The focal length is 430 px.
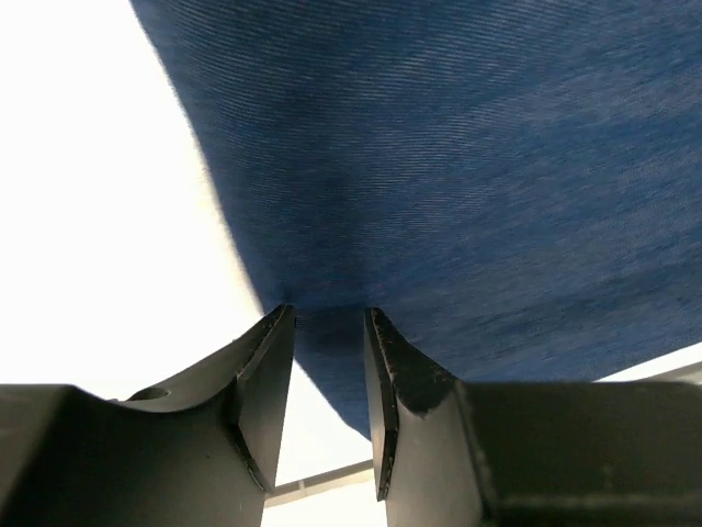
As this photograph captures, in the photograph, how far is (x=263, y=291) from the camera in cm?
15.6

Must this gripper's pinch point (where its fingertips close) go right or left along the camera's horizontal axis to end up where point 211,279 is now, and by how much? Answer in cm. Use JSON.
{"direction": "left", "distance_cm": 4.5}

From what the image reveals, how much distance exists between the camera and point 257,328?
0.117 meters

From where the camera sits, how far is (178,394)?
0.073 m

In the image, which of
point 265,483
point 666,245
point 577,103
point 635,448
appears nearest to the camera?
point 635,448

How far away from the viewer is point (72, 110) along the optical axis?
114 mm

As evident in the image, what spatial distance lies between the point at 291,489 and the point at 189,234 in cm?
24.1

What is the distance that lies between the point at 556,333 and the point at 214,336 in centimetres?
15.2

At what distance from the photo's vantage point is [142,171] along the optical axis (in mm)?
130

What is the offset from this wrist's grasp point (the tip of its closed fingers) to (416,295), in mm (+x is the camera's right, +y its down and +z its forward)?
(33, -6, 13)

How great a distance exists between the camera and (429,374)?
0.282 feet

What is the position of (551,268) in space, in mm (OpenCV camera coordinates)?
(82, 0, 168)

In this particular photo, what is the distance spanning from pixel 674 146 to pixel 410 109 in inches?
3.64

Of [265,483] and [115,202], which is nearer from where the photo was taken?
[265,483]

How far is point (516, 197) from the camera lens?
0.463 ft

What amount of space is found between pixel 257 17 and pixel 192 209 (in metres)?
0.067

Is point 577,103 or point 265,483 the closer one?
point 265,483

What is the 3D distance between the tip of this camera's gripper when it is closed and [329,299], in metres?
0.009

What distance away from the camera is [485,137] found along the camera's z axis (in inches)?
4.88

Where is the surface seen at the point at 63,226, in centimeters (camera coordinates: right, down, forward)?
(-8.9, -1.3, 13.6)

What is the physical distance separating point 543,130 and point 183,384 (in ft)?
0.387

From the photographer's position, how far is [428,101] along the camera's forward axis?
4.45 inches

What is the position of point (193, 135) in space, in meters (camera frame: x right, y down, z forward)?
(-0.042, -0.037, 0.121)

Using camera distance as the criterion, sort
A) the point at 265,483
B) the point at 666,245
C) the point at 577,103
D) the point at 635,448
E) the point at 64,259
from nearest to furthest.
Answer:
1. the point at 635,448
2. the point at 265,483
3. the point at 577,103
4. the point at 64,259
5. the point at 666,245

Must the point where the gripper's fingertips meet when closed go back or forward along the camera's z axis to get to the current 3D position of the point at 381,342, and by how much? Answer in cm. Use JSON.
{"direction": "back", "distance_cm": 4.2}

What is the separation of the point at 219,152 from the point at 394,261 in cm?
6.7

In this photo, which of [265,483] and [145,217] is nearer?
[265,483]
